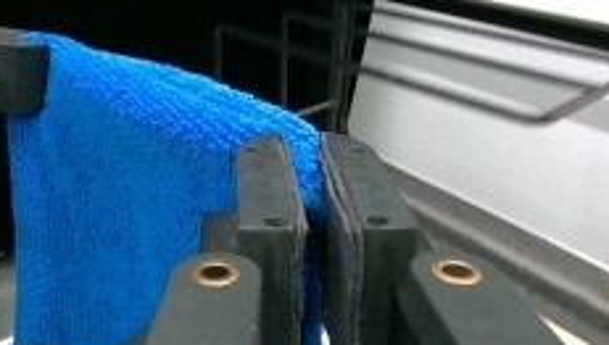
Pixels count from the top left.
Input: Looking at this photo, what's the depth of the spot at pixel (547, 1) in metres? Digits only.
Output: 1.35
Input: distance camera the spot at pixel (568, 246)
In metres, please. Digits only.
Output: 1.52
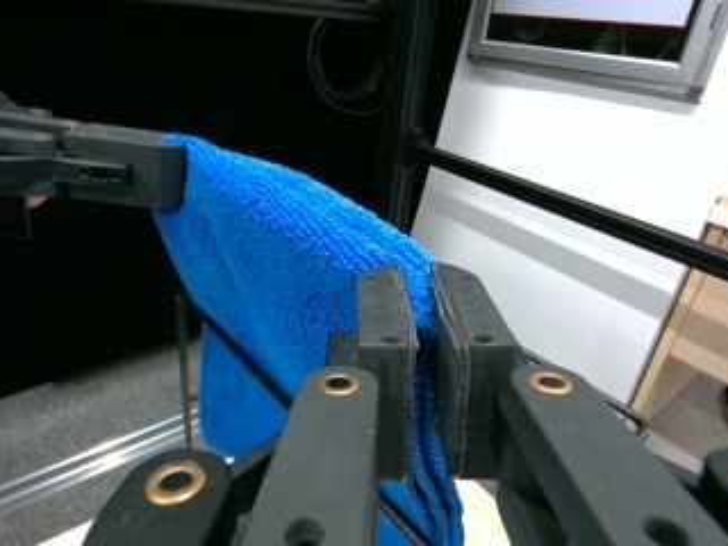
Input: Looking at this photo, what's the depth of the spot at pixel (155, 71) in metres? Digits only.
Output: 1.06
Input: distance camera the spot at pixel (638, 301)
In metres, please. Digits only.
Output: 1.23
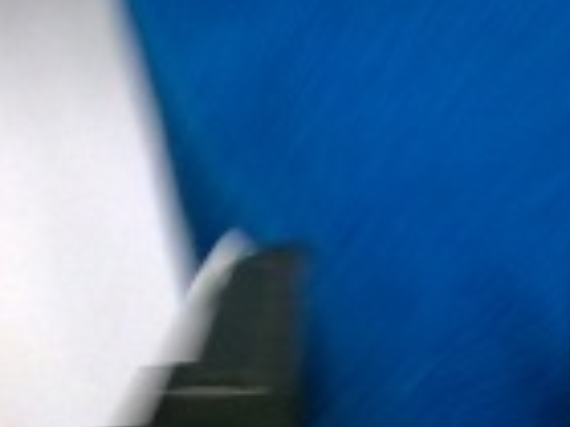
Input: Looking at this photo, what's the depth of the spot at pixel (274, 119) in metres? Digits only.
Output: 0.17
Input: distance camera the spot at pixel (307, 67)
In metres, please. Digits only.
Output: 0.18
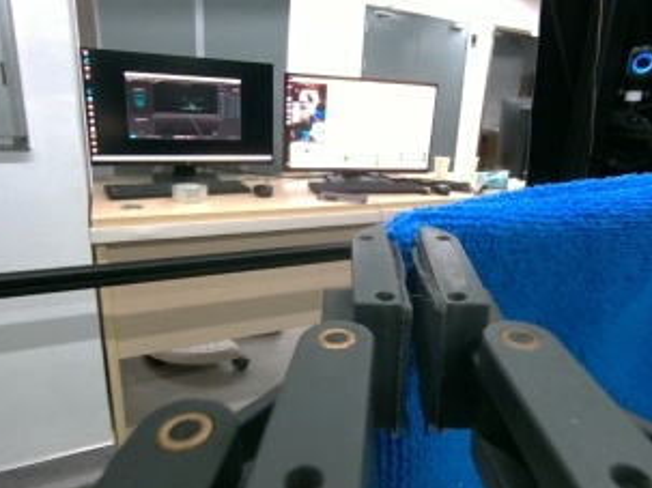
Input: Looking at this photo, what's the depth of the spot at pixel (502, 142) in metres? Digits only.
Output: 2.47
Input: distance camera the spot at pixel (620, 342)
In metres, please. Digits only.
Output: 0.16
